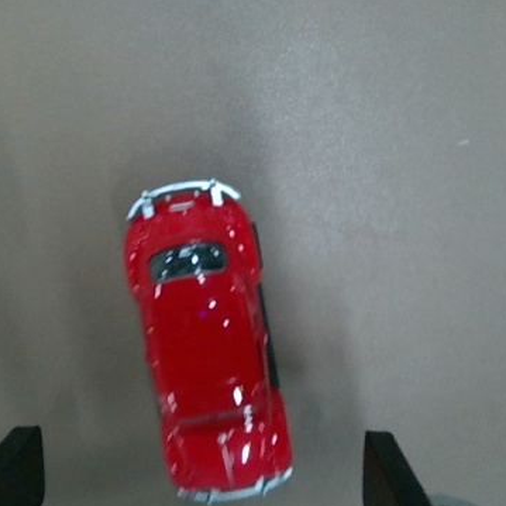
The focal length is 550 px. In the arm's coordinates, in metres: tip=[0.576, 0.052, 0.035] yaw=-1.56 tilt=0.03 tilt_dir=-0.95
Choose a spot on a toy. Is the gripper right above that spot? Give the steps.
Toy: pixel (206, 357)
Going straight down, the gripper lands at: (208, 442)
Error right in the image ≈ 0.000 m
Error up in the image ≈ 0.026 m
Image right, in the arm's axes = (cos(yaw), sin(yaw)) = (cos(-1.56), sin(-1.56)) = (0.011, -1.000)
Image up, in the arm's axes = (-sin(yaw), cos(yaw)) = (1.000, 0.011)
Move = error right × image right + error up × image up = 0.000 × (0.011, -1.000) + 0.026 × (1.000, 0.011) = (0.026, 0.000) m
Target = tip + move = (0.576, 0.052) + (0.026, 0.000) = (0.602, 0.052) m
Distance to move = √(0.026² + 0.000²) = 0.026 m
Lined up (within 0.02 m)? 0.026 ≥ 0.02, so no
